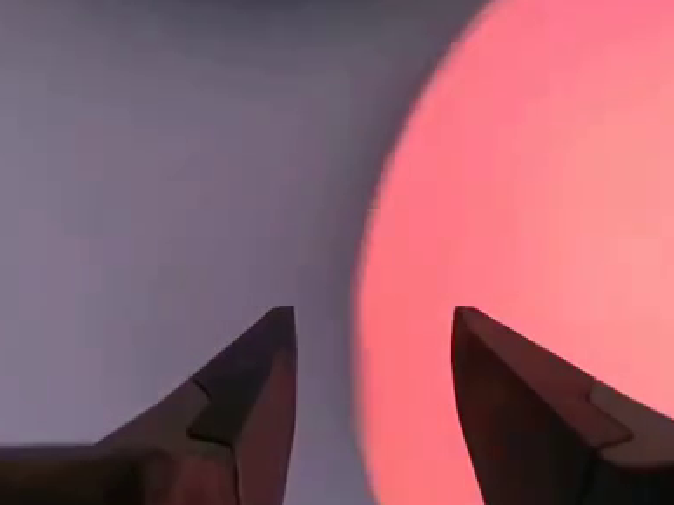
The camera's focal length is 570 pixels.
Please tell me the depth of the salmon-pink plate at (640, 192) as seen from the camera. ~13.7 centimetres
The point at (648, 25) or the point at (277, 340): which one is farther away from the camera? The point at (648, 25)
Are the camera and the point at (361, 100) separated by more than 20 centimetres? Nope
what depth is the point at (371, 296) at ~13.0 centimetres
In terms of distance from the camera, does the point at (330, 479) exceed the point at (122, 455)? Yep
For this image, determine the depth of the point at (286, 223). ~13.1 centimetres
